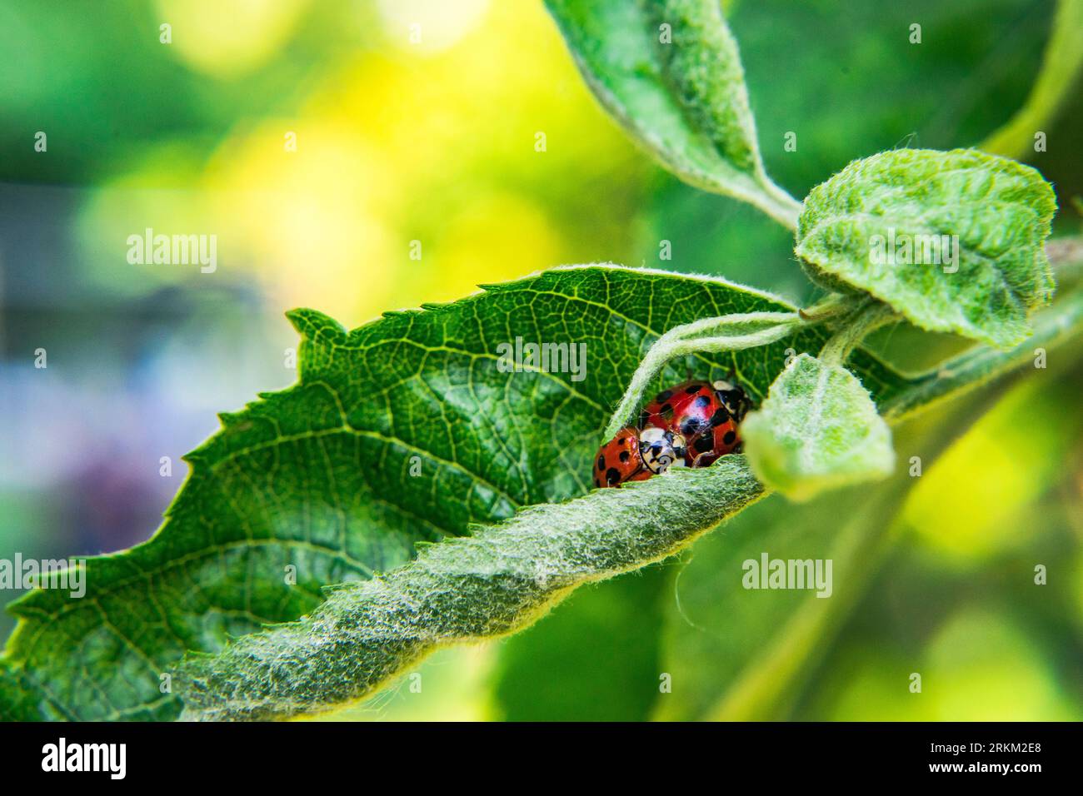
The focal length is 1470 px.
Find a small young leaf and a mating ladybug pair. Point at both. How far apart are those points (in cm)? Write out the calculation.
Small young leaf: pixel (935, 238), depth ~ 7.8 cm
Mating ladybug pair: pixel (675, 432), depth ~ 9.6 cm
Difference across the image ~ 1.6 cm
Depth difference = 9.6 - 7.8 = 1.8 cm
Straight-line distance = sqrt(difference across the image**2 + depth difference**2) = sqrt(1.6**2 + 1.8**2) = 2.4 cm
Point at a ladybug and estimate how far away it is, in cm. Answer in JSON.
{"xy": [700, 418], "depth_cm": 9.6}
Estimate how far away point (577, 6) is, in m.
0.101
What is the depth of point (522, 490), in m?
0.094
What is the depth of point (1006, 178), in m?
0.079
